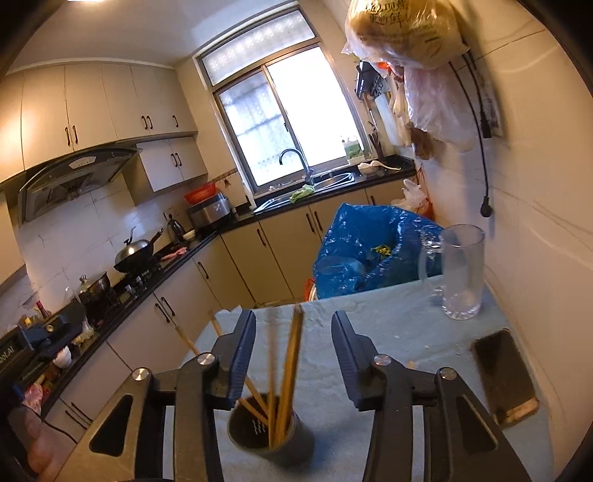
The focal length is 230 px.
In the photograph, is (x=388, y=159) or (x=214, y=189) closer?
(x=388, y=159)

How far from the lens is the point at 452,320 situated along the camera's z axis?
0.320 m

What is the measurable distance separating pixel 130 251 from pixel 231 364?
1418 millimetres

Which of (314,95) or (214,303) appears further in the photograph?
(314,95)

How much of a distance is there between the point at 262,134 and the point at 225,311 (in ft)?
5.923

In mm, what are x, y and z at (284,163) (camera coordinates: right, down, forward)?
(-68, -788, 1830)

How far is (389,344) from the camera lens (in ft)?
1.128

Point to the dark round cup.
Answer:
(269, 434)

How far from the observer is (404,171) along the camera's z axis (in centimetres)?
113.2

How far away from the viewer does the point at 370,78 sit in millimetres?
972

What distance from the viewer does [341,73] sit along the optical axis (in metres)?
1.355

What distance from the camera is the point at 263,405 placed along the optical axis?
0.225m

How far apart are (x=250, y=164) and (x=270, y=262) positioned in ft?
3.381

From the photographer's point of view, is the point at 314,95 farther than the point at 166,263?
Yes

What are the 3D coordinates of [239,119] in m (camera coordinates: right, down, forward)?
(-0.509, -1.315, 1.867)

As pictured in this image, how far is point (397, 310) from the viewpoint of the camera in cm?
40.5

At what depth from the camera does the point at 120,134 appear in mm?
1022

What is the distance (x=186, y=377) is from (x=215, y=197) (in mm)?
1700
